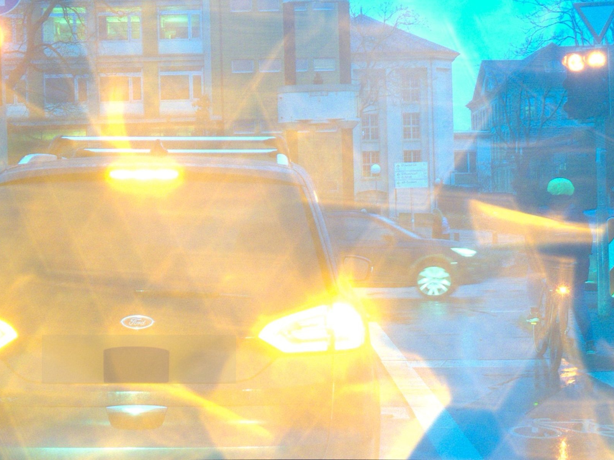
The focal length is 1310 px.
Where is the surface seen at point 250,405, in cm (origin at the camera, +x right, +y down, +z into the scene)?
(-20, 62, 470)

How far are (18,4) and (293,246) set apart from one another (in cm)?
841

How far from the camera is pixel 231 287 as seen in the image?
15.5ft

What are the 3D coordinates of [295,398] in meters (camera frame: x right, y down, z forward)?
(-0.04, 0.60, 4.73)

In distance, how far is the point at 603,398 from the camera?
12.4 metres

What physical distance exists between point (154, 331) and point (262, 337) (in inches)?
15.6

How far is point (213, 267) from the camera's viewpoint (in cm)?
476

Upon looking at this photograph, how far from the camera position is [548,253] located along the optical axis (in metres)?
12.5

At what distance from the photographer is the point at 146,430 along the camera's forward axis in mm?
4691

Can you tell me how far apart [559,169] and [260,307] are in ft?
27.4

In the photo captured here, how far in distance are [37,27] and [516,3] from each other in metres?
5.89

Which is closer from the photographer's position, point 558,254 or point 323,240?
point 323,240

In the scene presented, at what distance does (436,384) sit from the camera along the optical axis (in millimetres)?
12508

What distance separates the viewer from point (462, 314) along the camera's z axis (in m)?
12.6

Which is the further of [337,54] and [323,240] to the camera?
[337,54]

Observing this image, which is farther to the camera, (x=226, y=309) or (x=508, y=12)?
(x=508, y=12)

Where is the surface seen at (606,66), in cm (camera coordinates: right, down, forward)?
(282, -153, 1241)

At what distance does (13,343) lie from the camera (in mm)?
4792

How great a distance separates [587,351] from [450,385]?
1339 millimetres

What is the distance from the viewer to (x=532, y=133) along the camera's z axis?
12.6 meters

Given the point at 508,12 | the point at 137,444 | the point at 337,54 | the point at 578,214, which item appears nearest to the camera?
the point at 137,444

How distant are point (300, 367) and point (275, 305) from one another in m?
0.24

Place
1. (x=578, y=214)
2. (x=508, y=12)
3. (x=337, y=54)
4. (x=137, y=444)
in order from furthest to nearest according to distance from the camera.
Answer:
(x=337, y=54) > (x=508, y=12) > (x=578, y=214) > (x=137, y=444)
